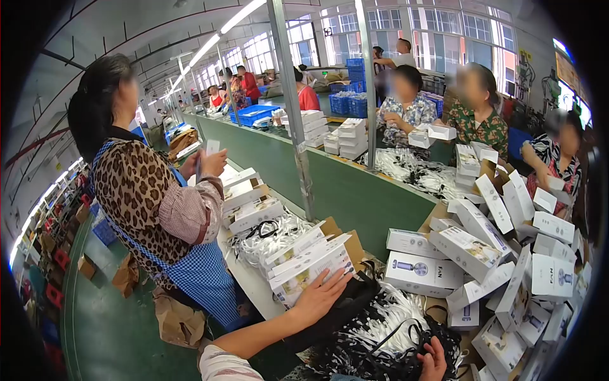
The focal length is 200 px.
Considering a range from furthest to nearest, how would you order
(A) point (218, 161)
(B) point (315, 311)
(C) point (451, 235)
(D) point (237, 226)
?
(D) point (237, 226) > (A) point (218, 161) > (C) point (451, 235) > (B) point (315, 311)

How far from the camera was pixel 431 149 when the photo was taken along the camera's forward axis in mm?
1832

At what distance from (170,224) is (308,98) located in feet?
5.718

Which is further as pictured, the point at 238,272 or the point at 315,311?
the point at 238,272

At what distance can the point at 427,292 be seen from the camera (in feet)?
1.415

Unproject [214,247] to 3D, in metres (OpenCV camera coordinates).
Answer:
(-0.301, 0.170, 0.600)

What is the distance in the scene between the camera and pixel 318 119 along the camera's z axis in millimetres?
1337

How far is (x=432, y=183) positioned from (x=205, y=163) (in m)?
0.970

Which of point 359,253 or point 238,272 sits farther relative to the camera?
point 238,272

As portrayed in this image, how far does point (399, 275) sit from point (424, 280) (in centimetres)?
7.9

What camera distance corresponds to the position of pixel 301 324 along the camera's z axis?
34.0cm

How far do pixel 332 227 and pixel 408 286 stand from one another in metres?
0.300

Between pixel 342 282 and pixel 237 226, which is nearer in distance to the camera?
pixel 342 282

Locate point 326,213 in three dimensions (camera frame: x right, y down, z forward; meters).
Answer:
(0.137, 0.100, 1.183)

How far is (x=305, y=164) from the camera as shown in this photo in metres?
0.613

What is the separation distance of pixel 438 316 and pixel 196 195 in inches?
27.77

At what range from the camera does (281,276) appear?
0.415m

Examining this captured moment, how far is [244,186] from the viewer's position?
0.876 metres

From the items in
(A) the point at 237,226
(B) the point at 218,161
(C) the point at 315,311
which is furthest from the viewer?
(A) the point at 237,226

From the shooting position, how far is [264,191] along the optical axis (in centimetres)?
89.5

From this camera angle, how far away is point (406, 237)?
0.515 m

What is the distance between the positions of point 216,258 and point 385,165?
95.6cm

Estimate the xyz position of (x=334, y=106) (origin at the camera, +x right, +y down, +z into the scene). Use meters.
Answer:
(0.884, -2.561, 5.049)
